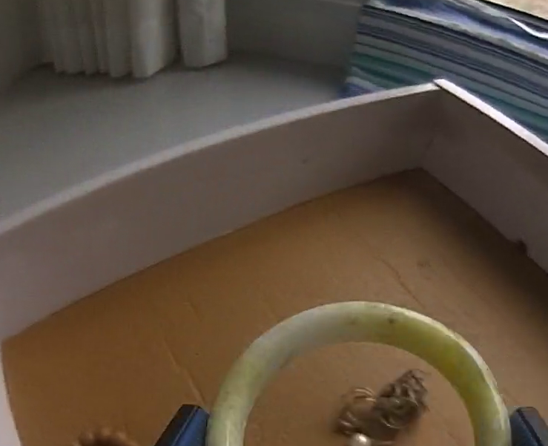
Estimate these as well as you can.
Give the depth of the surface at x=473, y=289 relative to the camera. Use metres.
About 0.341 m
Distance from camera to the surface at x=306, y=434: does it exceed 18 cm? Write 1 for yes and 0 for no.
1
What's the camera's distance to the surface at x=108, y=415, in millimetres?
About 271 mm
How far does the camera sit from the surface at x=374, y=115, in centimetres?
About 39.2 cm
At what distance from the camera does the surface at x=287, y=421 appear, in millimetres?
About 266 mm
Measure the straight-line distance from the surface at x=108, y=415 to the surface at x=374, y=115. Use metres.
About 0.320 m
